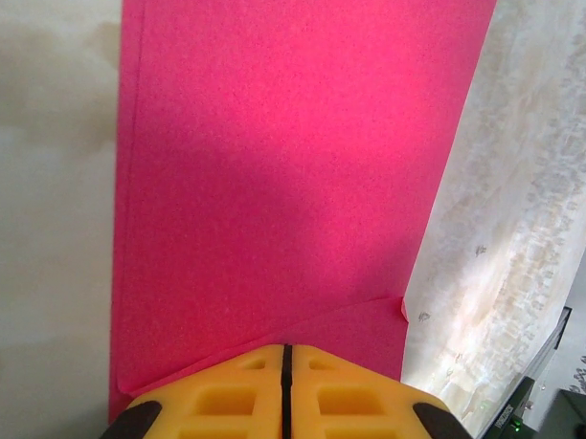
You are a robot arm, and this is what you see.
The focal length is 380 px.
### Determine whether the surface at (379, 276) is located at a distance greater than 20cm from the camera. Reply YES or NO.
NO

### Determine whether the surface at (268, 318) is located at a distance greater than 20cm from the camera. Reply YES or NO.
NO

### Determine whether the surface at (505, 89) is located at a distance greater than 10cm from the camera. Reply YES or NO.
YES

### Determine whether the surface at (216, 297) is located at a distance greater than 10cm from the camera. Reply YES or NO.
NO

